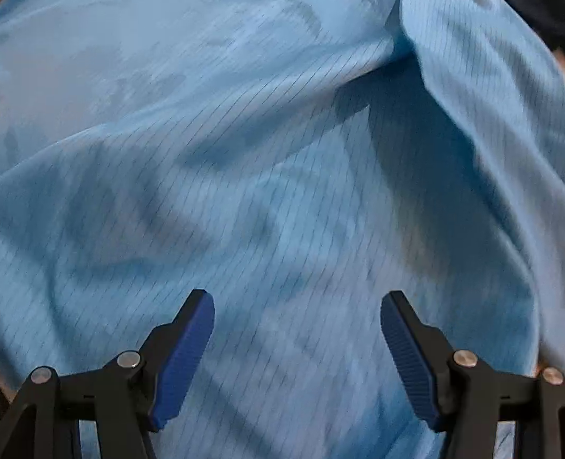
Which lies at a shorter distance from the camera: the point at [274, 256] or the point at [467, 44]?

the point at [274, 256]

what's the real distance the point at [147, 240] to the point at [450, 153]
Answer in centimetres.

18.7 centimetres

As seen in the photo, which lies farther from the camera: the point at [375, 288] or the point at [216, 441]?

the point at [375, 288]

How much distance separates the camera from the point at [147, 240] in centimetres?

16.7 centimetres

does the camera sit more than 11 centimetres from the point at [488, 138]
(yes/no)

yes

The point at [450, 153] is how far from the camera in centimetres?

17.9 centimetres

